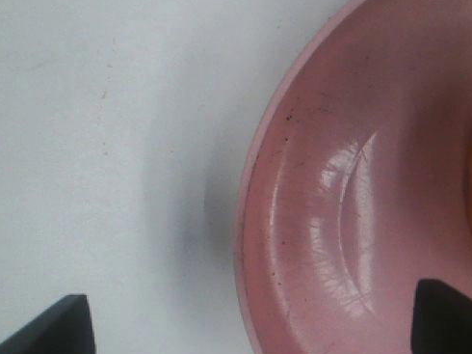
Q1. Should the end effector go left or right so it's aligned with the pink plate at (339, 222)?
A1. Right, judging by the image.

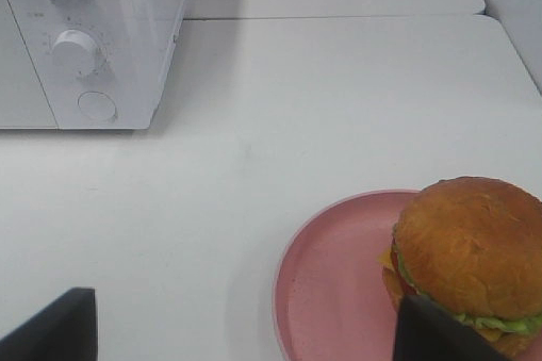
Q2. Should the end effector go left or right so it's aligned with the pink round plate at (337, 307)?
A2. Right, judging by the image.

